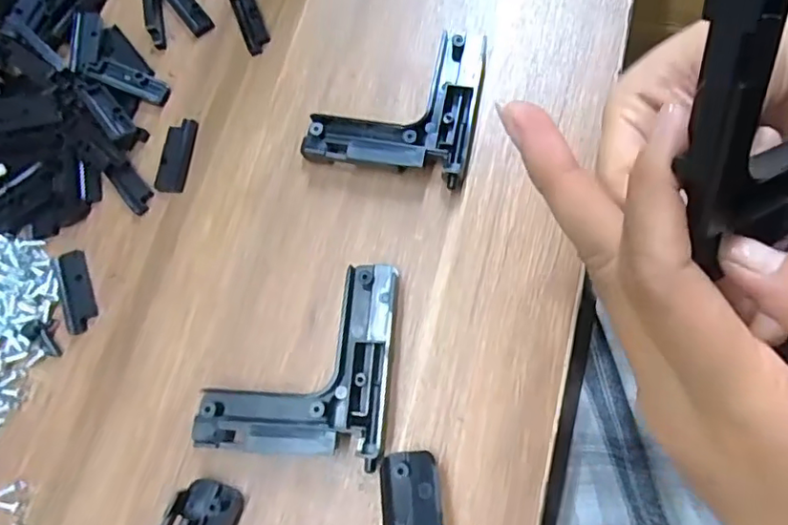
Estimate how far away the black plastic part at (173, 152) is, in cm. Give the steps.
Opposite edges: (186, 119), (167, 193)
Actual span ≈ 3.6 cm
Span in pixels = √((186 − 167)² + (193 − 119)²) = 76 px
Focal length ≈ 570 px
Depth = focal length × actual span ÷ span in pixels = 570 × 3.6 ÷ 76 = 27.0 cm
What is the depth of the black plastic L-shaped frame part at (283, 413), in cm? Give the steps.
Opposite edges: (370, 264), (370, 472)
Actual span ≈ 8.3 cm
Span in pixels = 472 − 264 = 208 px
Depth = focal length × actual span ÷ span in pixels = 570 × 8.3 ÷ 208 = 22.7 cm
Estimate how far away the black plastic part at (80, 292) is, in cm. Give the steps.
Opposite edges: (67, 252), (84, 332)
Actual span ≈ 3.5 cm
Span in pixels = √((84 − 67)² + (332 − 252)²) = 82 px
Depth = focal length × actual span ÷ span in pixels = 570 × 3.5 ÷ 82 = 24.3 cm
